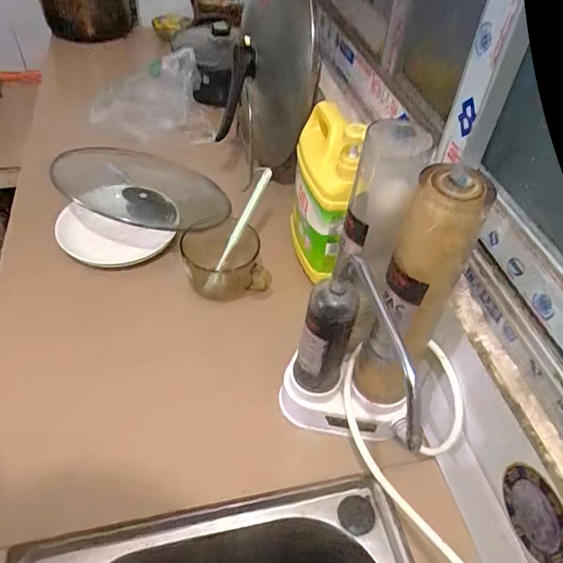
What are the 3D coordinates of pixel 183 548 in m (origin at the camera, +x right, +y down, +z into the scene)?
(-0.119, 0.324, 0.591)

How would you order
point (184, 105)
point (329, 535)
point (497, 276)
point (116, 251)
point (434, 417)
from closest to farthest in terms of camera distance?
point (497, 276) < point (434, 417) < point (329, 535) < point (116, 251) < point (184, 105)

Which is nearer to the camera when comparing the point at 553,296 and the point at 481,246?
the point at 553,296

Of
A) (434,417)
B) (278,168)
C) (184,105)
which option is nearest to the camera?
(434,417)

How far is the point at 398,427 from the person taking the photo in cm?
52.7

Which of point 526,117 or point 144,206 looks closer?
point 526,117

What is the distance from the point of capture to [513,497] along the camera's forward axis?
40.9 centimetres

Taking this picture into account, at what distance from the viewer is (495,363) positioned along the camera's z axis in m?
0.434

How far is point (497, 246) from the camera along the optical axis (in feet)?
1.537

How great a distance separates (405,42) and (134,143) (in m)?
0.467

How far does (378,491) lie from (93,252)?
0.522 m

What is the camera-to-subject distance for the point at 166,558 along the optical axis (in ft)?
1.923

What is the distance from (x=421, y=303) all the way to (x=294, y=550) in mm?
382

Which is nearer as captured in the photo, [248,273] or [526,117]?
[526,117]

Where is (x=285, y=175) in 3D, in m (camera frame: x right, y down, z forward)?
(0.007, -0.182, 0.838)

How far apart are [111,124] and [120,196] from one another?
292mm

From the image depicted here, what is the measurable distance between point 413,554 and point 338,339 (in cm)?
23.1

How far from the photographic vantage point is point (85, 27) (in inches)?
54.24

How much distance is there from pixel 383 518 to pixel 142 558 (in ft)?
0.957

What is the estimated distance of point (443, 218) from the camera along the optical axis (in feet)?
1.135

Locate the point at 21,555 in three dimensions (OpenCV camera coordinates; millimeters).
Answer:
(-247, 260, 462)

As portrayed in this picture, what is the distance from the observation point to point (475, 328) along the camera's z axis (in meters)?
0.453

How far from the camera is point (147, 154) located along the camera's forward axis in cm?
85.6
